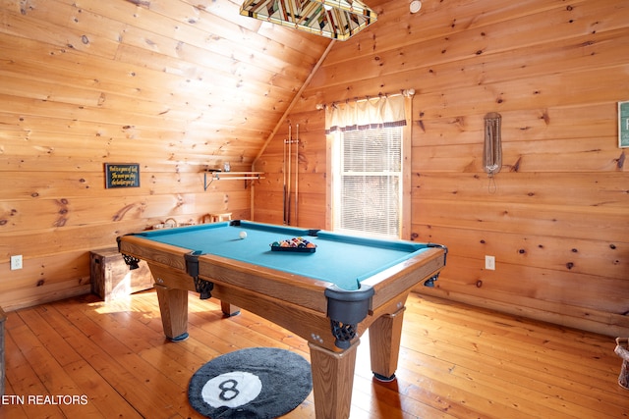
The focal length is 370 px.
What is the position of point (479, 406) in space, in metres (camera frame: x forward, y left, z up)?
(1.91, -0.86, -1.03)

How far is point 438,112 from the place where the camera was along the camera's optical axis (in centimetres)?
343

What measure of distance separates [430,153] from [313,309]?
8.11 ft

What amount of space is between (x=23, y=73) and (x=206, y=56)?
4.53 feet

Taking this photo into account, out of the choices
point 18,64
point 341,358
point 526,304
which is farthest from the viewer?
point 526,304

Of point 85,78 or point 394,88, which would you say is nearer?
point 85,78

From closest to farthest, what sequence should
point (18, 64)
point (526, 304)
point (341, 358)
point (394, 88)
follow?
1. point (341, 358)
2. point (18, 64)
3. point (526, 304)
4. point (394, 88)

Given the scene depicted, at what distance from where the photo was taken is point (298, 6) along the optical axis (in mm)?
1923

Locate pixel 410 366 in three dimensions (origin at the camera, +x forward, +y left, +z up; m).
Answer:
(2.32, -0.61, -1.00)

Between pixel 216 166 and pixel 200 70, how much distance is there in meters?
1.56

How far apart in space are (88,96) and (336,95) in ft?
7.97

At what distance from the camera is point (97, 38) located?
8.86ft

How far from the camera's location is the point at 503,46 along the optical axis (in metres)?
3.04

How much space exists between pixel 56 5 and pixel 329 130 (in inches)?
103

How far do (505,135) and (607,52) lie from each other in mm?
843

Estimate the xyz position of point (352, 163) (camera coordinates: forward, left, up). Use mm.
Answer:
(4156, -430, 525)

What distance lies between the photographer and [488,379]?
2.16 meters

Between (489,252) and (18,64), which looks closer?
(18,64)

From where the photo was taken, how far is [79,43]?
2.66 meters

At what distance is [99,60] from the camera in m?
2.83

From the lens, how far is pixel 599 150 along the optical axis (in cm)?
270

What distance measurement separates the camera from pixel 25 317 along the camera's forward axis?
3.08 m
